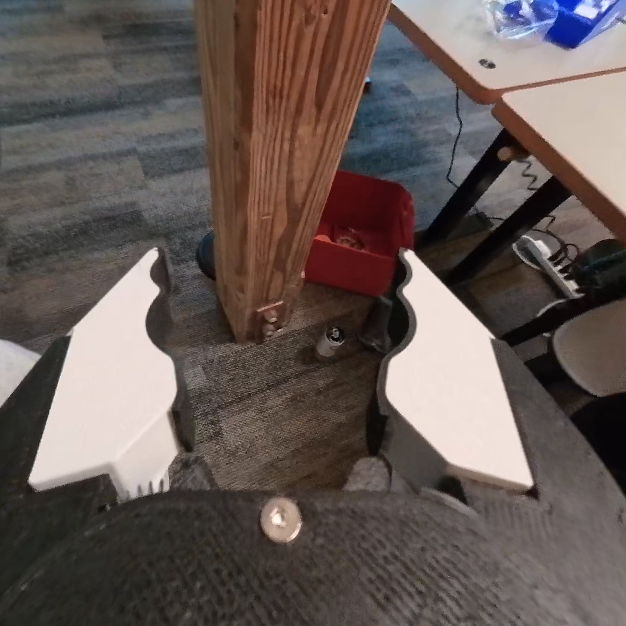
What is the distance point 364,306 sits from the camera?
4.092 feet

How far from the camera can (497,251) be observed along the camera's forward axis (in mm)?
1177

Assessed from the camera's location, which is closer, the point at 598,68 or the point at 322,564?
the point at 322,564

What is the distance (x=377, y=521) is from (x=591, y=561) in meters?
0.031

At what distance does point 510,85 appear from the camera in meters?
0.656

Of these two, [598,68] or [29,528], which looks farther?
[598,68]

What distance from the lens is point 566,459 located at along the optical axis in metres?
0.069

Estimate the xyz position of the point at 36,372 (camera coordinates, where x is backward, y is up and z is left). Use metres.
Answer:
(-0.072, -0.013, 0.061)

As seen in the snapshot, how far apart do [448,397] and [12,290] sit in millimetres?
1364

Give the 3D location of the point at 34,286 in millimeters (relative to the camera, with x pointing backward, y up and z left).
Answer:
(-1030, 89, 904)

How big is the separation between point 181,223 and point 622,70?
1.264 metres

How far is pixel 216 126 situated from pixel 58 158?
1.195 metres

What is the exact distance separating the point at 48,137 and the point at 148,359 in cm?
176.9

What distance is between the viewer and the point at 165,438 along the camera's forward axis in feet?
0.230

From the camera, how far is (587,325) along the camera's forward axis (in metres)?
0.476

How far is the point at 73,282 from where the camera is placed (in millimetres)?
1063

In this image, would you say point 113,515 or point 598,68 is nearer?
point 113,515

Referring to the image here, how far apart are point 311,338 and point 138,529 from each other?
1.107m

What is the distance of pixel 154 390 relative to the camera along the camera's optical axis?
72mm

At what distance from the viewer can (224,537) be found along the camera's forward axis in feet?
0.165

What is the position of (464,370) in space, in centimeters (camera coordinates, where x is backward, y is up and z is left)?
(-8.4, -1.2, -3.3)
